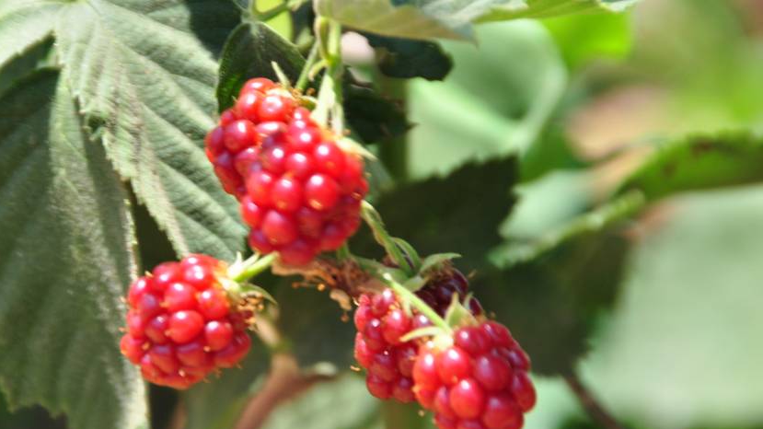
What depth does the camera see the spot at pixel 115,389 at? 22.2cm.
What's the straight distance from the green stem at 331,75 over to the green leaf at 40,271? 5.2cm.
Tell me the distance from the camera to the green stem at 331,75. 20.0cm.
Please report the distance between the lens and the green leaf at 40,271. 22.1cm.
